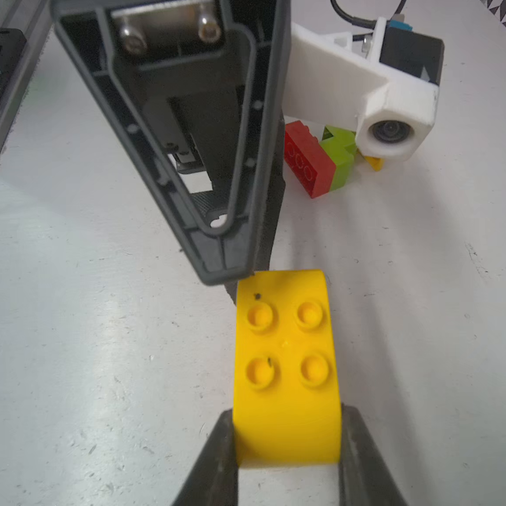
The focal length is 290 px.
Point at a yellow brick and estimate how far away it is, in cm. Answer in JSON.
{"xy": [288, 411], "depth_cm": 8.3}
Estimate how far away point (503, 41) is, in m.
0.53
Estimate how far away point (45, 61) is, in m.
0.34
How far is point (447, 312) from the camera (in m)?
0.24
